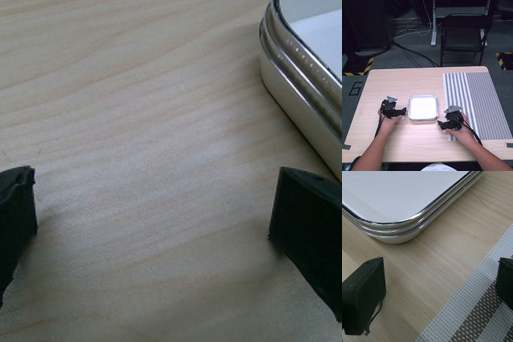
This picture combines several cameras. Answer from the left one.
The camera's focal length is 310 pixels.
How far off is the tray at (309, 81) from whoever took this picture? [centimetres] Approx. 11.3 cm
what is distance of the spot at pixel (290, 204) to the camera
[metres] Approx. 0.087 m
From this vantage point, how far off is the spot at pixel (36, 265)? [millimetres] Approx. 92 mm
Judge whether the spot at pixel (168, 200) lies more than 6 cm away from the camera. Yes
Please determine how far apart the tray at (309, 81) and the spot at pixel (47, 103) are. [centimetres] Approx. 9.9 cm
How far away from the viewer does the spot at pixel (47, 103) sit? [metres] Approx. 0.122 m
